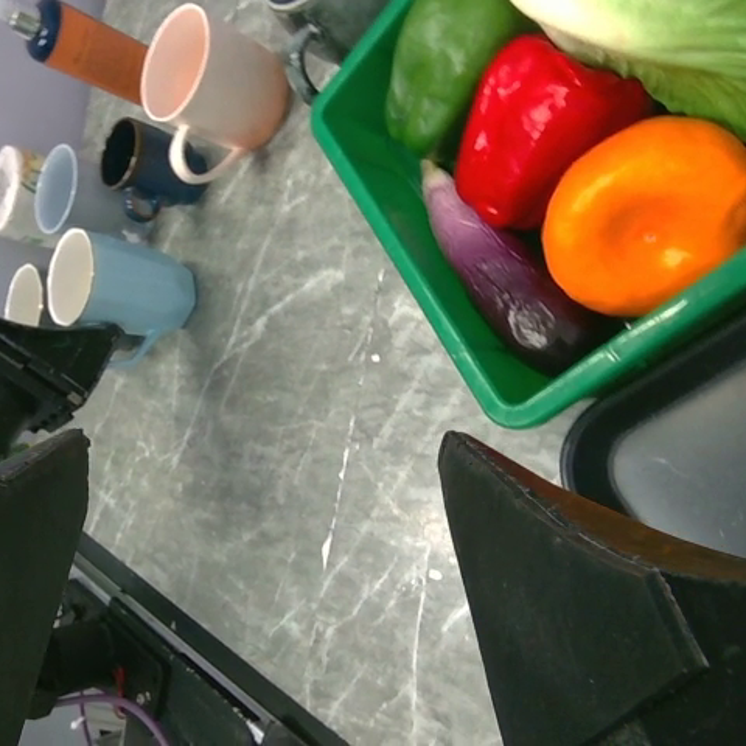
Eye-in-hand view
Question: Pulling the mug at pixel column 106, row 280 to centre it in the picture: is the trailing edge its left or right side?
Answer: Left

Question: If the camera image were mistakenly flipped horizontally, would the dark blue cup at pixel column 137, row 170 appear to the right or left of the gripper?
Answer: Right

